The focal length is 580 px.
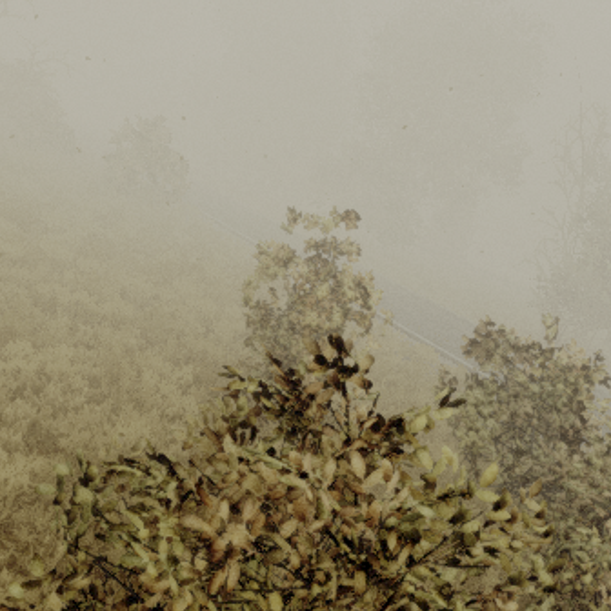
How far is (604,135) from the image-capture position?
2355cm

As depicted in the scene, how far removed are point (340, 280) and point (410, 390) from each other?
4781mm

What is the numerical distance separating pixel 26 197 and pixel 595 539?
16341 mm

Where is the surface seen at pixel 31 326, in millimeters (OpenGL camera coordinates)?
(-3738, -341, -8476)

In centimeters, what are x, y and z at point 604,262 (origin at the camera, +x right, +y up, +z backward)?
(1183, 165, -2220)

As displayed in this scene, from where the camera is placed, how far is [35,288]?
10.2 meters

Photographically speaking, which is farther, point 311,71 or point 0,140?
point 311,71

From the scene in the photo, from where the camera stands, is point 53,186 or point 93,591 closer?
point 93,591

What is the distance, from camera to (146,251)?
1658 cm

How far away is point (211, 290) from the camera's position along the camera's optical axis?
13674mm

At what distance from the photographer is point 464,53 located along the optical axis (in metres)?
33.3

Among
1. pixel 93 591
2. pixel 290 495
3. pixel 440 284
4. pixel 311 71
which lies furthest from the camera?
pixel 311 71

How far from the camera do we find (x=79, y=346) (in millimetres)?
9185

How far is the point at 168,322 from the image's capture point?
10.9 metres

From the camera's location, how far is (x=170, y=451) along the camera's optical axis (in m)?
6.61

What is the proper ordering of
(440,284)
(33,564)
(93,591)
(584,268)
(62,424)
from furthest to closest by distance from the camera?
(440,284)
(584,268)
(62,424)
(93,591)
(33,564)

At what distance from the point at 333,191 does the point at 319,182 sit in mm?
1094

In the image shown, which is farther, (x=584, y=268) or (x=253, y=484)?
(x=584, y=268)

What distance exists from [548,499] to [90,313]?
773 centimetres

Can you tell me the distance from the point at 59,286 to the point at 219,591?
807 centimetres
